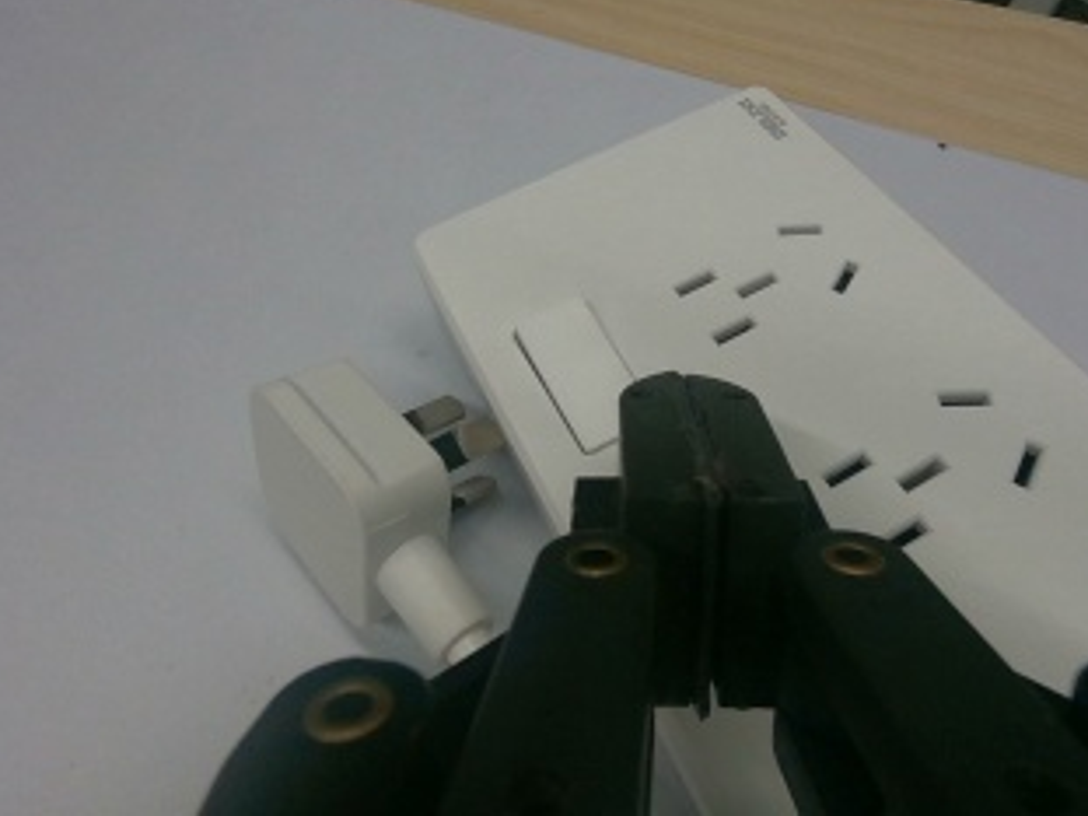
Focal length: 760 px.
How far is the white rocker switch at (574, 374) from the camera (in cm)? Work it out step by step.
Real span ≈ 1.3 cm
Edges: (548, 391), (613, 350)
Span in the image = √((613 − 548)² + (391 − 350)²) = 77 px
Distance from the camera = focal length × real span / span in the image = 760 × 1.3 / 77 = 12.8 cm
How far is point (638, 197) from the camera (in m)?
0.150
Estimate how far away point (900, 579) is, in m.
0.068
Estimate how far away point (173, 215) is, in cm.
19.9
